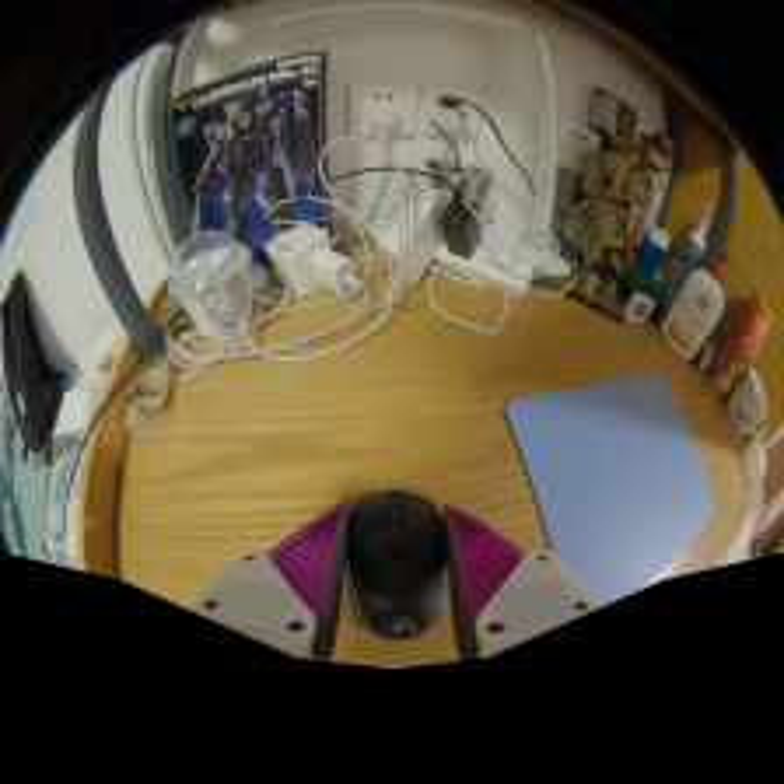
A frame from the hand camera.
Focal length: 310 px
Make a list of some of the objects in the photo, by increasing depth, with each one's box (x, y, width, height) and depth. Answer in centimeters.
- blue mouse pad: [508, 374, 206, 232]; 21.3 cm
- clear plastic cup: [168, 231, 84, 105]; 24.0 cm
- black power adapter: [441, 200, 39, 59]; 29.5 cm
- white power adapter: [266, 224, 66, 70]; 29.7 cm
- white power adapter: [312, 248, 45, 50]; 30.3 cm
- white power strip: [434, 245, 98, 56]; 33.4 cm

